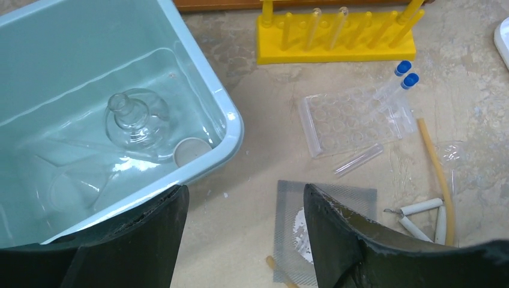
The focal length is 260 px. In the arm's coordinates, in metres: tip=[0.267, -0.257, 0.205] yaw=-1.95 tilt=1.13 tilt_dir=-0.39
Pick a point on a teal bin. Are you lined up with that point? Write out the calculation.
Teal bin: at (87, 49)
Where the gripper would land if lowered straight down: (250, 207)
Offset right in the picture ~ -0.182 m
Offset up in the picture ~ 0.165 m
Picture right, in the arm's axes = (cos(yaw), sin(yaw)) = (cos(-1.95), sin(-1.95)) = (-0.370, -0.929)
Picture up, in the arm's axes = (-sin(yaw), cos(yaw)) = (0.929, -0.370)
Move = offset right * picture right + offset up * picture up = -0.182 * (-0.370, -0.929) + 0.165 * (0.929, -0.370) = (0.221, 0.108) m
Target = tip + move = (0.267, -0.257) + (0.221, 0.108) = (0.488, -0.149) m
Distance to move = sqrt(0.221**2 + 0.108**2) = 0.246 m
Lined up (within 0.02 m)? 0.246 >= 0.02, so no
